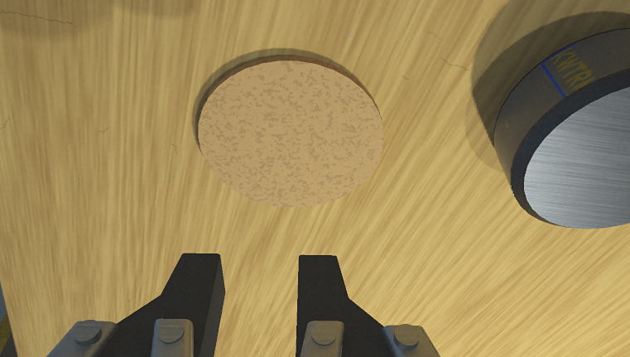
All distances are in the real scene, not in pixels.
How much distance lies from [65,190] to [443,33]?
20.1cm

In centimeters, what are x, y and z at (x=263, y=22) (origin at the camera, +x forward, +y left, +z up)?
(18.7, 2.0, 6.1)

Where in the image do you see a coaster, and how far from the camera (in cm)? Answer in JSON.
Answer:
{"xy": [290, 132], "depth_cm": 21.8}

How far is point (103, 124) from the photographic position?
22.0cm

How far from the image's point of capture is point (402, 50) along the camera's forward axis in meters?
0.195

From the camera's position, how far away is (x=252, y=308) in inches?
12.82

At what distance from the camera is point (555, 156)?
18.7 centimetres

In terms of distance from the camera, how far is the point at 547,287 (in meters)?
0.308

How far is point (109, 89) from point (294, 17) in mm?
88

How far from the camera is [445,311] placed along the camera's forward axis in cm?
32.7

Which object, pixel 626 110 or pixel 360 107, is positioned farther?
pixel 360 107

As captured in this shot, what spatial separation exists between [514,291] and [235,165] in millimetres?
203

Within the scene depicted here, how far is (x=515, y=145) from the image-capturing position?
0.193m

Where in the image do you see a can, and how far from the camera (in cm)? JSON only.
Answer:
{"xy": [588, 132], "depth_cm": 17.9}

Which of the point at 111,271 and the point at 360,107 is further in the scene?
the point at 111,271

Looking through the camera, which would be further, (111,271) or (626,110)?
(111,271)

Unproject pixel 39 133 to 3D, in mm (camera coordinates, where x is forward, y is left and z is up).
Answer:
(224, 130, 21)

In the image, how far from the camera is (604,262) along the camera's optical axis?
290 mm

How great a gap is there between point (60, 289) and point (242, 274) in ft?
0.402
